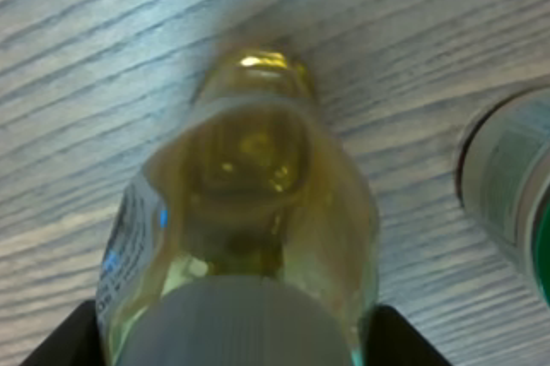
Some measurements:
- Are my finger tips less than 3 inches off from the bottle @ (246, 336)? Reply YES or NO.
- YES
